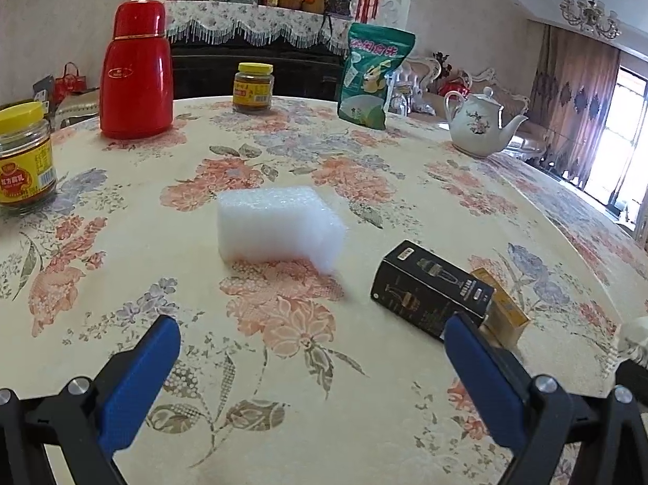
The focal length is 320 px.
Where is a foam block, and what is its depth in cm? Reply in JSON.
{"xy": [279, 227], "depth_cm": 24.4}
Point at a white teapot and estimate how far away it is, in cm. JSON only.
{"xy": [479, 124], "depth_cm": 63.5}
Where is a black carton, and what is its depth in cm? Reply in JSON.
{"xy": [428, 289], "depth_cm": 20.5}
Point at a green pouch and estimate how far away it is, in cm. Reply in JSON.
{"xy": [376, 77], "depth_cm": 65.1}
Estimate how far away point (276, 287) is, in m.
0.238
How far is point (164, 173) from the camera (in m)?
0.367
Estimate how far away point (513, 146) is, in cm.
360.3
